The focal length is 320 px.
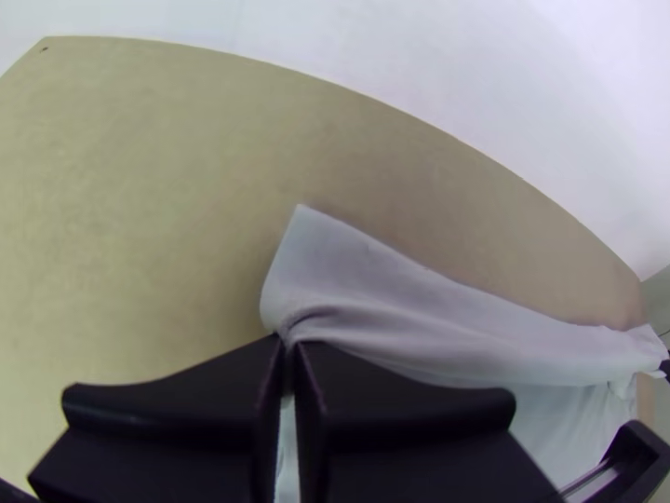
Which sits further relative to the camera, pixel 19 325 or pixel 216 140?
pixel 216 140

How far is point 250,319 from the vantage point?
0.147 meters

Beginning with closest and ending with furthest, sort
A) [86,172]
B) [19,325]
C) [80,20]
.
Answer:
[19,325], [86,172], [80,20]

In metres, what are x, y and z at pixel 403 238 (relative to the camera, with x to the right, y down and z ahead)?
(0.045, -0.008, 0.208)

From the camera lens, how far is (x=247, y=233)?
0.541ft

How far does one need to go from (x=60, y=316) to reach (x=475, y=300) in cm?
24.6

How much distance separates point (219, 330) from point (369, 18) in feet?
0.845

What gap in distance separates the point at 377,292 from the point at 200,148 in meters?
0.134

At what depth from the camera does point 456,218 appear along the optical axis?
243 mm

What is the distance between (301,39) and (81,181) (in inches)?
8.23

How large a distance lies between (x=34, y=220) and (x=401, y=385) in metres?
0.186

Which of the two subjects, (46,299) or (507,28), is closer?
(46,299)

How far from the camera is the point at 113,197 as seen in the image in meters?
0.141

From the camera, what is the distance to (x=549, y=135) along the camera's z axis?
0.304 metres

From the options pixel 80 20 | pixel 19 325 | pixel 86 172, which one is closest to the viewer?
pixel 19 325

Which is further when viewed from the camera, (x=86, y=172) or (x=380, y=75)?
(x=380, y=75)

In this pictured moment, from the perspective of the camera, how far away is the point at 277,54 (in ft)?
0.804

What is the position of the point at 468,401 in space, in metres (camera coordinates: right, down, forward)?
(0.021, 0.022, 0.042)

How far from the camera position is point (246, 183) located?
0.178 m

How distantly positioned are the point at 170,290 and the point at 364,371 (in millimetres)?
110

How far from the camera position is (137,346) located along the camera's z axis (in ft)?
0.391

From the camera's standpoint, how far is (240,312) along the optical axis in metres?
0.146

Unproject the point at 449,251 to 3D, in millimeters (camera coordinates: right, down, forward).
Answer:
(83, 0, 223)
